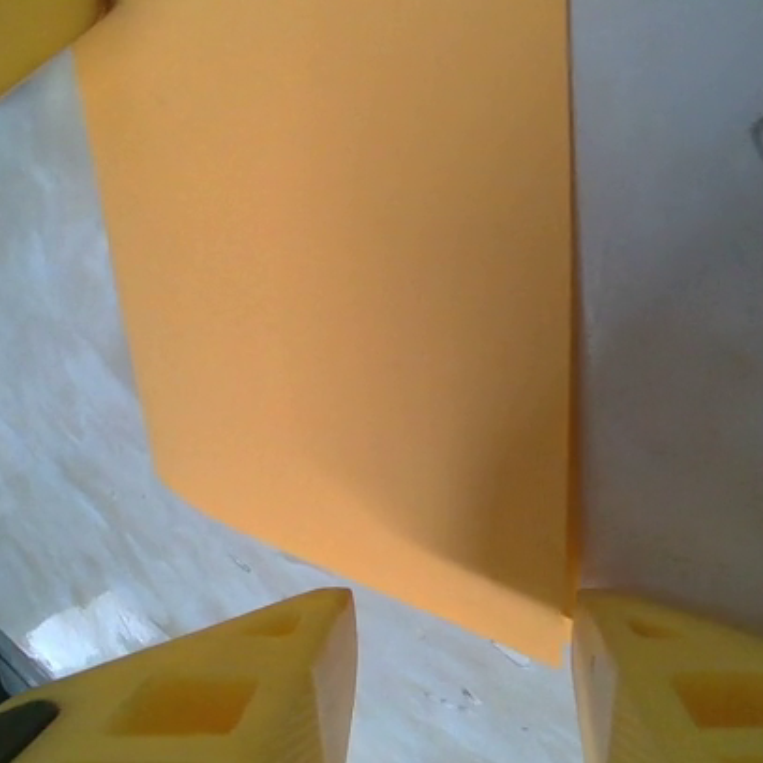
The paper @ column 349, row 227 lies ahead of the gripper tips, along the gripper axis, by 28 millimetres.
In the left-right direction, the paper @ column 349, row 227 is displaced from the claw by 16 millimetres left.
